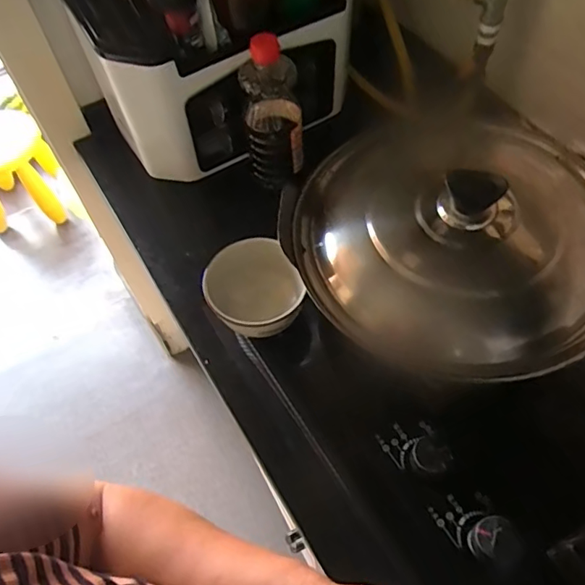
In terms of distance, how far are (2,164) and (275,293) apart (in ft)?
4.309

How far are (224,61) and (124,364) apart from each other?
3.307 ft

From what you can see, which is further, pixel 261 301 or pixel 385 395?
pixel 385 395

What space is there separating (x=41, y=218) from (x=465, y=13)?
150.7 cm

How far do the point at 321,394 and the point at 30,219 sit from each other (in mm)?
1417

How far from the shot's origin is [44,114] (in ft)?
2.827

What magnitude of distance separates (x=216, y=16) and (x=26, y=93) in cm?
37.4

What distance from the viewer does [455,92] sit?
795 millimetres

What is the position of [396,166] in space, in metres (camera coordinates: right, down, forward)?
(0.120, -0.144, 0.611)

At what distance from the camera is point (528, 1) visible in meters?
0.684

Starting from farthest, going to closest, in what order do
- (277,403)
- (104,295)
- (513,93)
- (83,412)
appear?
(104,295)
(83,412)
(513,93)
(277,403)

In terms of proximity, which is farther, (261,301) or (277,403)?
(261,301)

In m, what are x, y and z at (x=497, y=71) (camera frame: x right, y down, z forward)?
(0.287, -0.308, 0.749)

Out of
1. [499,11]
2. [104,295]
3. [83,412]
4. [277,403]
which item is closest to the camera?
[277,403]

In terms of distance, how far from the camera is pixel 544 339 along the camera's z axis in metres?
0.500

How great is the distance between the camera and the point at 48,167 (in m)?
1.797

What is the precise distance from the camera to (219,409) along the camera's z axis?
52.39 inches

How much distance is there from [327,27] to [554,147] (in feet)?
1.137

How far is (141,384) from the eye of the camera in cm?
143.0

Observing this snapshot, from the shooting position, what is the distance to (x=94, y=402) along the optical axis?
141.6cm

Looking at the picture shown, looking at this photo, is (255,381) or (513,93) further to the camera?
(513,93)

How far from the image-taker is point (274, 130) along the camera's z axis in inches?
28.30

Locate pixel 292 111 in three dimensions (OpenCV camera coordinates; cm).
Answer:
(0.0, -24.0, 70.5)
